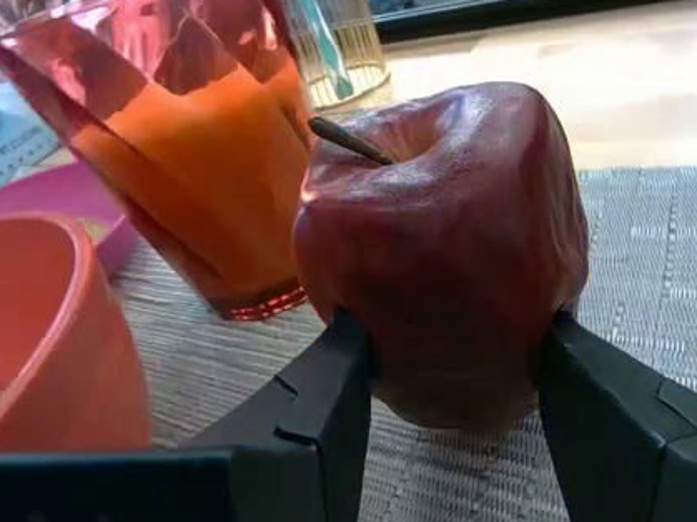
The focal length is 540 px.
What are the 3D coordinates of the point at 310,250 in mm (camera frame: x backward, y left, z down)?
(-103, 7, -2)

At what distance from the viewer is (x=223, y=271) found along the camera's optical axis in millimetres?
199

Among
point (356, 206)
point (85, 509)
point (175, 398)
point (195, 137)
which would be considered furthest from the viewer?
point (175, 398)

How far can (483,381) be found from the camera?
0.100m

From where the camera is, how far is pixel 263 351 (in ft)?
0.663

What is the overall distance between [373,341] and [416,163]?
3.4cm

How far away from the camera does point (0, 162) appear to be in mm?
468

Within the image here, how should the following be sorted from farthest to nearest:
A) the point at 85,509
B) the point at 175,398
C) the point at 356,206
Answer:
1. the point at 175,398
2. the point at 356,206
3. the point at 85,509

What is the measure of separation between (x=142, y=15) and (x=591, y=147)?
0.183 metres

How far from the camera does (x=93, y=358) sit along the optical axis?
0.111 metres

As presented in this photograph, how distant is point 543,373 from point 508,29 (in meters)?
0.365

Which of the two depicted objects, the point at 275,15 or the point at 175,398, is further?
the point at 175,398

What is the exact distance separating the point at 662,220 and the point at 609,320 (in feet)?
0.164

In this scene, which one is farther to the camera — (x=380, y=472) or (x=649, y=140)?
(x=649, y=140)

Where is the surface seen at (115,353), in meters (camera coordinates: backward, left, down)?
(-0.120, 0.049, 0.019)

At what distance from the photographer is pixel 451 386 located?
102 millimetres

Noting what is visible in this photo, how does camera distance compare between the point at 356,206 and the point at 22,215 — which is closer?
the point at 356,206

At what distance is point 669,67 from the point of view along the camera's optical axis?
0.262 m

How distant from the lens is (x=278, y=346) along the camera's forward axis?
20.1 centimetres

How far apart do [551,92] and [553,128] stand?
0.684ft

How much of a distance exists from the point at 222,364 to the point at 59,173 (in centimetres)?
22.4

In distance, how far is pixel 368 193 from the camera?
0.095 metres

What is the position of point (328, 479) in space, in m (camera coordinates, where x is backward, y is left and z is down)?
(-0.064, 0.002, 0.026)
